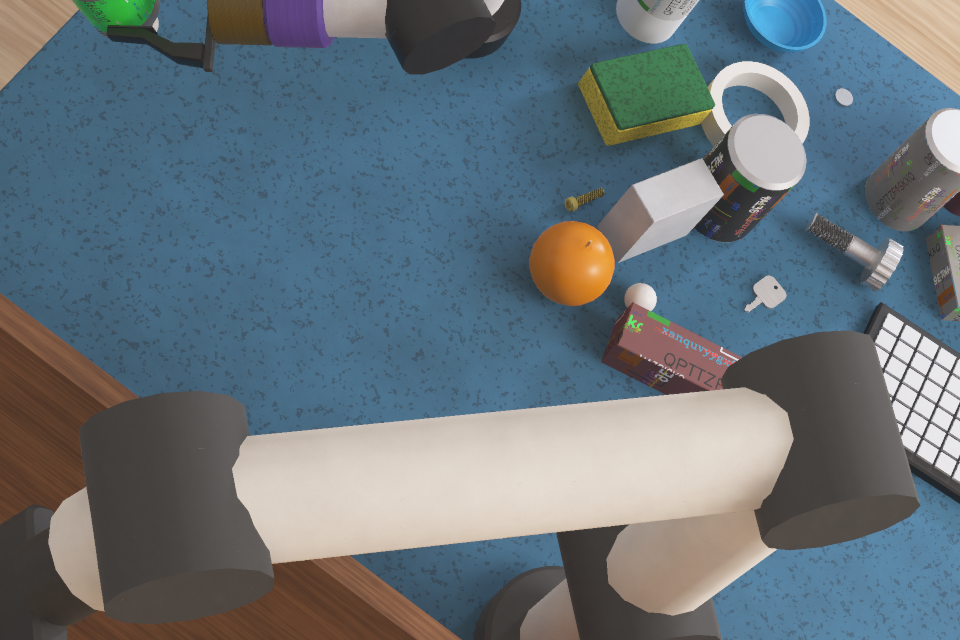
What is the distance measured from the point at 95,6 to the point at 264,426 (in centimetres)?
36.8

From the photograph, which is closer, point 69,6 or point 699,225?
point 699,225

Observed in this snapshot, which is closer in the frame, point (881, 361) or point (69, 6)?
point (881, 361)

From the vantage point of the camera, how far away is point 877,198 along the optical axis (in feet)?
6.953

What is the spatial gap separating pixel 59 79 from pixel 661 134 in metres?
0.542

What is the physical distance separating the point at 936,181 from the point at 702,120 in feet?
0.709

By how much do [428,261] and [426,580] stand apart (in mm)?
283

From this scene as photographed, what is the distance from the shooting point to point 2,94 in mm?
1888

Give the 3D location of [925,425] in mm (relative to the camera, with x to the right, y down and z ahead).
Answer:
(390, 92, 2038)

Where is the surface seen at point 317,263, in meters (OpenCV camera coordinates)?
(-0.134, -0.047, 1.921)

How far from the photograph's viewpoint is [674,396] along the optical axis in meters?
1.419

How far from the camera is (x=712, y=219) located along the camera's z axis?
203.5 centimetres

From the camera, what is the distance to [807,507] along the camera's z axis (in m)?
1.389

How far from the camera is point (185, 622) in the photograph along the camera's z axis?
1736 mm

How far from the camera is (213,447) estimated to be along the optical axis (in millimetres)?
1327

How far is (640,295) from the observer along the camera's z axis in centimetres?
198.3

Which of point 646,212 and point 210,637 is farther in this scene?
point 646,212
